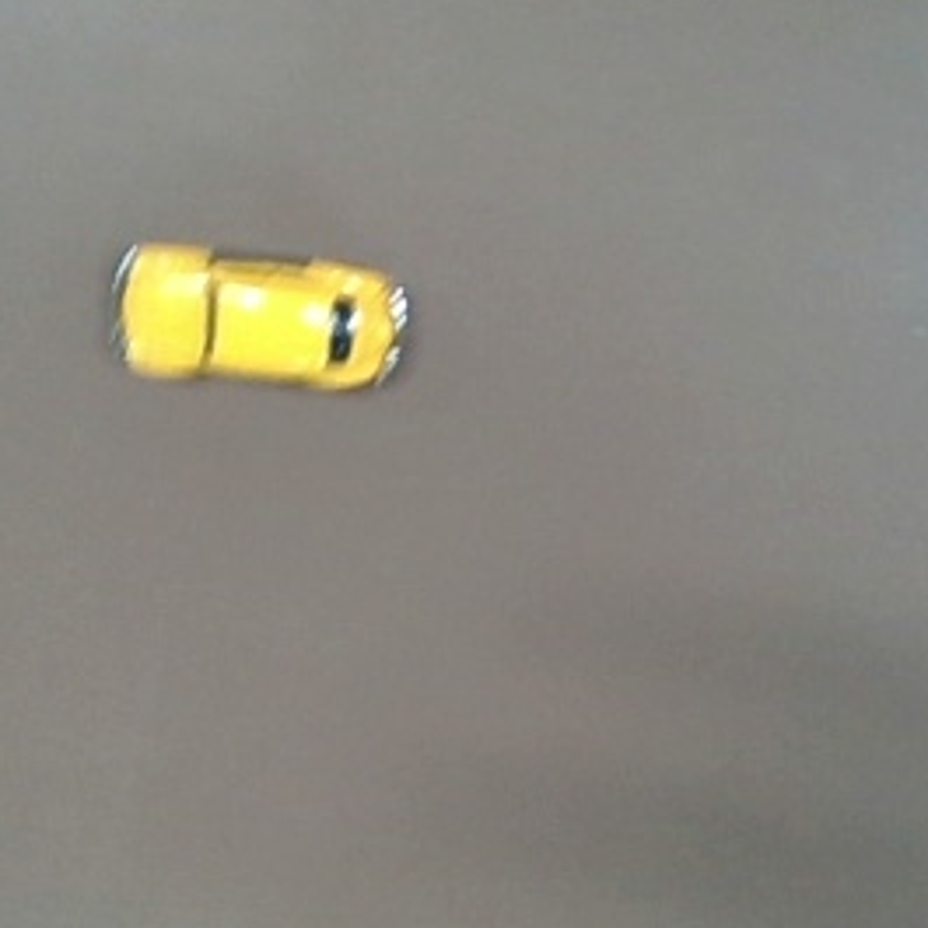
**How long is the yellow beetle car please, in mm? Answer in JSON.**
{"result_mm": 110}

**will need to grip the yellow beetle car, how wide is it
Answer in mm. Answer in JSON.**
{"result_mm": 45}

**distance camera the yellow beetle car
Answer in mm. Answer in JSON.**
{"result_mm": 507}

